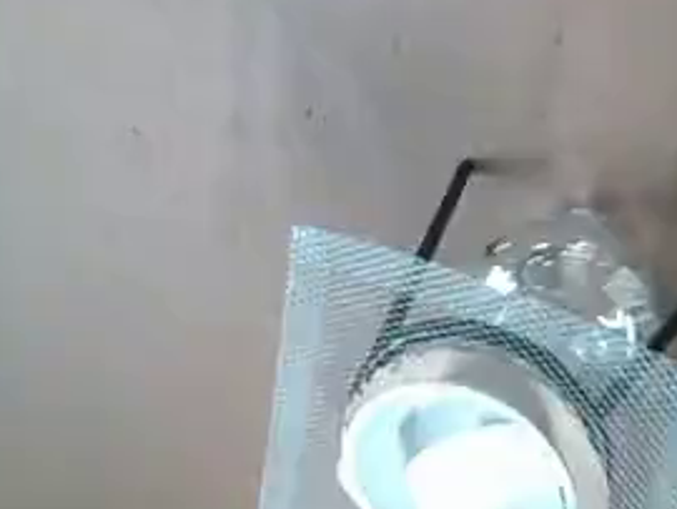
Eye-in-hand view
(1) how far away is the white round crucible at (472, 472) from the camera in this shot
A rough figure will do. Reply in plain English.
Solution: I'd say 27 cm.
(2) The spot at pixel (663, 414) and the spot at pixel (141, 214): which is further from the camera? Reply in plain English.
Solution: That's the spot at pixel (141, 214).
(3) Depth estimate for the spot at pixel (8, 307), please. A rough figure will do. Reply in plain English.
Solution: About 54 cm from the camera.
(4) How far do you reckon the white round crucible at (472, 472) is from the spot at pixel (324, 259)? A rough figure will do. Reply in plain English.
Solution: Somewhere around 7 cm.
(5) Seen from the camera, which is farther off, the spot at pixel (41, 91) or the spot at pixel (324, 259)? Reply in plain English.
Solution: the spot at pixel (41, 91)
(6) Seen from the camera, which is farther off, the spot at pixel (487, 397) or the spot at pixel (176, 342)? Reply in plain English.
Solution: My answer is the spot at pixel (176, 342).
(7) Please give distance of the spot at pixel (141, 214) from the spot at pixel (487, 397). A rough figure will do. Reply in plain English.
Solution: About 25 cm, straight-line.
